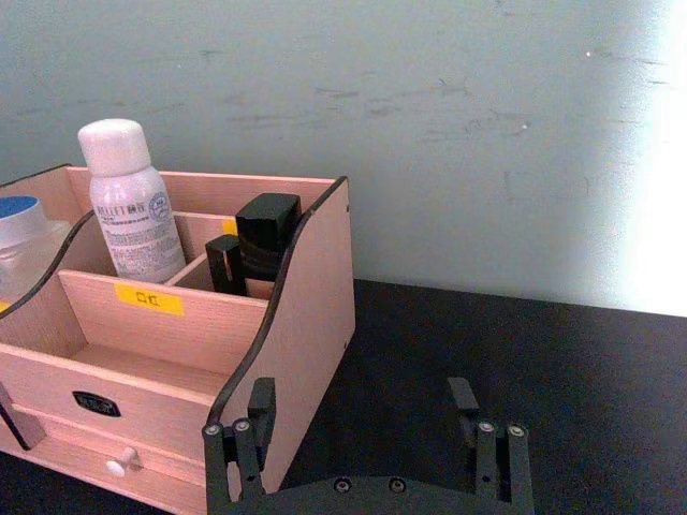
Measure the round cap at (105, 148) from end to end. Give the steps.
Actual size ~ 3.6 cm
Opposite edges: (83, 155), (145, 138)
Apparent size = sqrt((145 - 83)**2 + (155 - 138)**2) = 64 px
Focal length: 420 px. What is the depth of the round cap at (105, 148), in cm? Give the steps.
Distance = focal length * actual size / apparent size = 420 * 3.6 / 64 = 23.6 cm
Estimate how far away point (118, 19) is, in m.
0.399
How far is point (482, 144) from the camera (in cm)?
35.3
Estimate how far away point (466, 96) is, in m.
0.339
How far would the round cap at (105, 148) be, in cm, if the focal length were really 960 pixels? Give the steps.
Distance = focal length * actual size / apparent size = 960 * 3.6 / 64 = 54.0 cm
